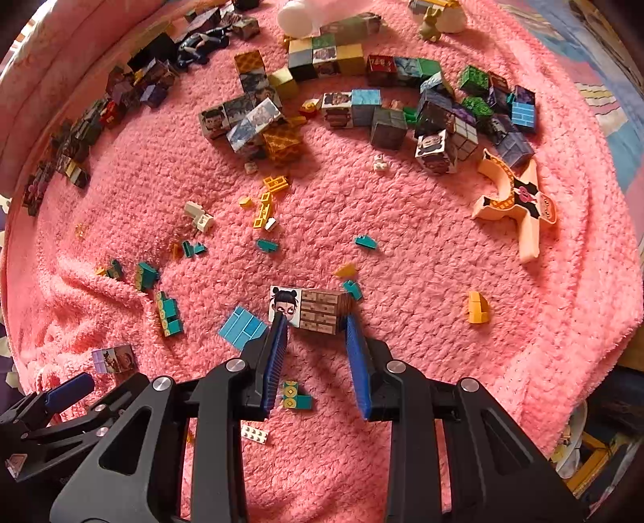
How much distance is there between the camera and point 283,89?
16.1cm

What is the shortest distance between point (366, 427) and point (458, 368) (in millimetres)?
63

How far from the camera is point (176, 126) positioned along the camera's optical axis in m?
0.170

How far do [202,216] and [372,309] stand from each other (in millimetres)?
124

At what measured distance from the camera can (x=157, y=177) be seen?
0.166 metres

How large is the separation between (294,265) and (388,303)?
57 mm

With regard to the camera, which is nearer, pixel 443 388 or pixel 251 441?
pixel 443 388

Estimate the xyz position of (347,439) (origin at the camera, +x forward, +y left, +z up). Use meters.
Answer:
(0.120, -0.017, -0.106)

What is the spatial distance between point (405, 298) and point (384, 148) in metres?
0.097

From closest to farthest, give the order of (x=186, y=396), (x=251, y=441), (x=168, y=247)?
(x=186, y=396) < (x=251, y=441) < (x=168, y=247)

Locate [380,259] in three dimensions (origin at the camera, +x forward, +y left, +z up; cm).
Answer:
(13.6, -3.5, 0.0)

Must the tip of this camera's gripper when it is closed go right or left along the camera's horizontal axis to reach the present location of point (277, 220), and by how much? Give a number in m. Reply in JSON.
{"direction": "left", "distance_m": 0.026}

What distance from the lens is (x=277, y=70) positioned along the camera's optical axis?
172mm

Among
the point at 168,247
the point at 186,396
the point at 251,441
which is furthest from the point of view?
the point at 168,247

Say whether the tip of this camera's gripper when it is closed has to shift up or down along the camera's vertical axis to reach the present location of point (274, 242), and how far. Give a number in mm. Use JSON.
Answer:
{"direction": "up", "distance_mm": 47}

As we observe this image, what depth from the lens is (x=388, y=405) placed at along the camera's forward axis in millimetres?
64

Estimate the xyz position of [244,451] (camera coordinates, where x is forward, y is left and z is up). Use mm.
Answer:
(116, 46, -119)

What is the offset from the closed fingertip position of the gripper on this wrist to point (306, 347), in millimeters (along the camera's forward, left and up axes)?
(4, 8, -12)

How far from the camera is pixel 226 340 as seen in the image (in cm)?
13.9

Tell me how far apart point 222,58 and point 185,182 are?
148 mm

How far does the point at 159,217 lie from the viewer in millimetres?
160

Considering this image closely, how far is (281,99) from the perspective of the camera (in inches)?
6.60

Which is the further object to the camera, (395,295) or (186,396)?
(395,295)

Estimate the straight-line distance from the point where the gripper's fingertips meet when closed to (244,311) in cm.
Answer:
4.4

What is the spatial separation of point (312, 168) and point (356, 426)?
0.161 metres

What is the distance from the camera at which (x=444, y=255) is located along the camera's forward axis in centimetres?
13.2
